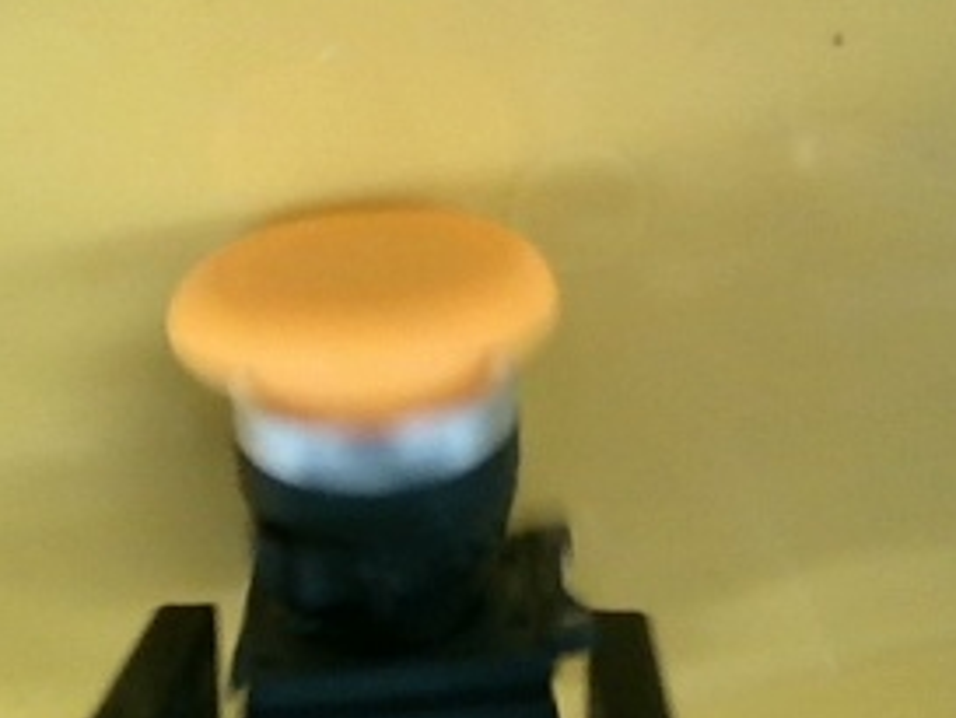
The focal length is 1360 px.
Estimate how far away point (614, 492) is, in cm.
17.9
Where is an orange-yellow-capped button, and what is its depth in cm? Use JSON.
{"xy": [344, 316], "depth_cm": 13.9}
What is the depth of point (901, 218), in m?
0.165
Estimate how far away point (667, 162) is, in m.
0.159
